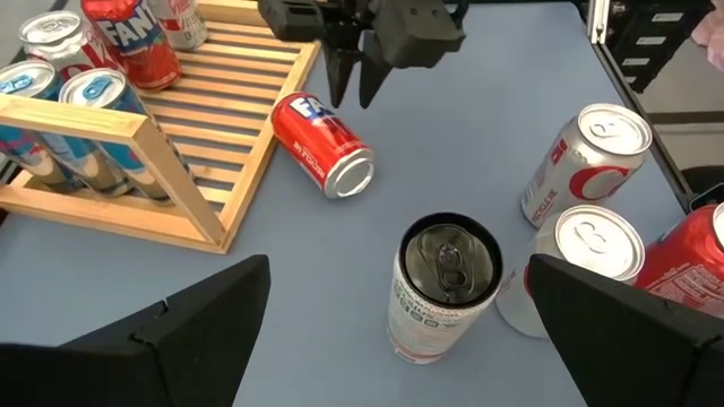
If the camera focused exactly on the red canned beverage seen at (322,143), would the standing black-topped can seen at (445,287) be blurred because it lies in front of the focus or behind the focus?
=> in front of the focus
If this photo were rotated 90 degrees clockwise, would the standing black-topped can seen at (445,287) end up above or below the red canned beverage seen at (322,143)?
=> below
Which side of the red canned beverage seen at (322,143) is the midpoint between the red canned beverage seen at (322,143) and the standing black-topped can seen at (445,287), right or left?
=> right
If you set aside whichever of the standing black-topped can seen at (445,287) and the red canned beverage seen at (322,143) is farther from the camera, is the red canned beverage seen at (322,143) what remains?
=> no
